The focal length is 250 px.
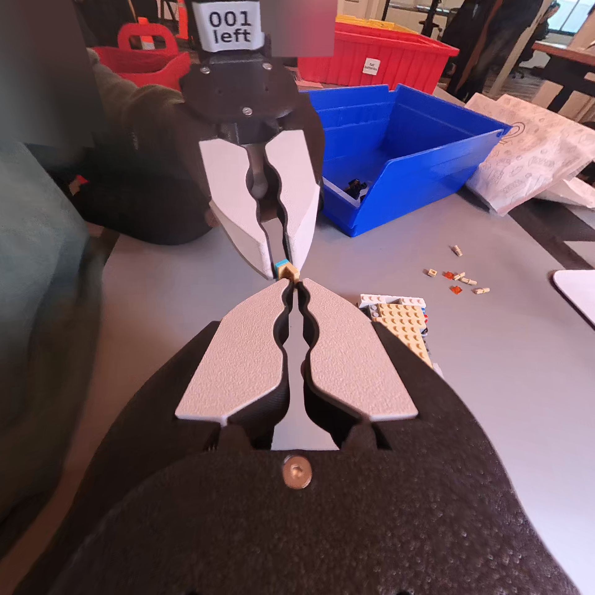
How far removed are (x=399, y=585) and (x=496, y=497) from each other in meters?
0.027

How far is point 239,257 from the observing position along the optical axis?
0.280 m

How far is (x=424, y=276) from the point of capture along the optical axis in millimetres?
292

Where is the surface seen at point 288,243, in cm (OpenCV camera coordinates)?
(-0.5, -3.0, 14.0)

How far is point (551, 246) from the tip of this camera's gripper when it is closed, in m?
0.429

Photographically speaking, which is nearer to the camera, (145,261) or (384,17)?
(145,261)

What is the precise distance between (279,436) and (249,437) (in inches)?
4.66

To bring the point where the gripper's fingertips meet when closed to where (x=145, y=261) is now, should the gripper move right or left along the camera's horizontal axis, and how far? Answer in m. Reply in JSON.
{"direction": "left", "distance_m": 0.159}

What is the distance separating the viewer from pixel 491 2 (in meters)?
2.284

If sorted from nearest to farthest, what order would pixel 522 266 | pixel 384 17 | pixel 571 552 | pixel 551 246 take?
pixel 571 552 < pixel 522 266 < pixel 551 246 < pixel 384 17

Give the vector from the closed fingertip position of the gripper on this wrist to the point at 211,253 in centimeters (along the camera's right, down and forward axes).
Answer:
(-9.6, -4.1, 13.5)

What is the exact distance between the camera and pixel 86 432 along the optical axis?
16.5 centimetres

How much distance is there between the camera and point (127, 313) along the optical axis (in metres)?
0.222

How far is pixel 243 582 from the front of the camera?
37mm

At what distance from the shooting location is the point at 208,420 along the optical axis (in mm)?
63

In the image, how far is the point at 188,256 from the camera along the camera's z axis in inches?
10.74

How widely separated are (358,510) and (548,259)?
1.481 feet

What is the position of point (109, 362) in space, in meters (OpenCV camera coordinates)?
(-0.146, 0.051, 0.194)

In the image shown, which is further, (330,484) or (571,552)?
(571,552)

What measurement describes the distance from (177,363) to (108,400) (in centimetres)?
14.9

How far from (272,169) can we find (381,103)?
43.5 cm

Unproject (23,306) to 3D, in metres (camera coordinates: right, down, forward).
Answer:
(-0.175, 0.006, 0.159)

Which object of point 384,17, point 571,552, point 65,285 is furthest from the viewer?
point 384,17

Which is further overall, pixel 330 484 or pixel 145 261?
pixel 145 261

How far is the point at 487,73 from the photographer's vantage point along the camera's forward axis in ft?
8.937

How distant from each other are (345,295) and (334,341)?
0.180 metres

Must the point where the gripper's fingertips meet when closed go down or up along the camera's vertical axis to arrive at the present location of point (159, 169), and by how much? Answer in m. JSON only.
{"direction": "up", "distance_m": 0.134}
